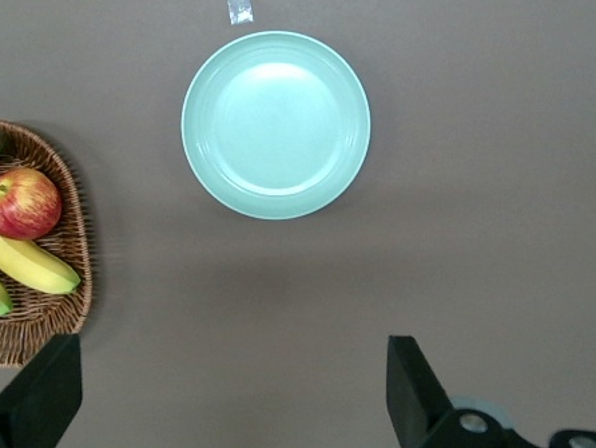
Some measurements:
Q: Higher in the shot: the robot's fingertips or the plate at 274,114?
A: In the shot, the plate at 274,114 appears higher than the robot's fingertips.
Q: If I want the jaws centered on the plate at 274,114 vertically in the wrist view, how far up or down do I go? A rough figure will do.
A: Moving 7 centimeters up aligns it.
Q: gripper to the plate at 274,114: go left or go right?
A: Right, that's it.
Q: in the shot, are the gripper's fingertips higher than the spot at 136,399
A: Yes.
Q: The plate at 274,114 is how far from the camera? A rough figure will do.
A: The depth is 56 centimeters.
